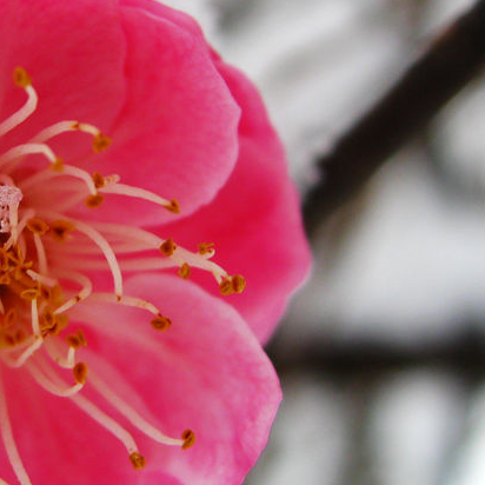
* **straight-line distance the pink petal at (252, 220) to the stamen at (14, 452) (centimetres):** 1.4
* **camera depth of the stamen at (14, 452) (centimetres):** 4.0
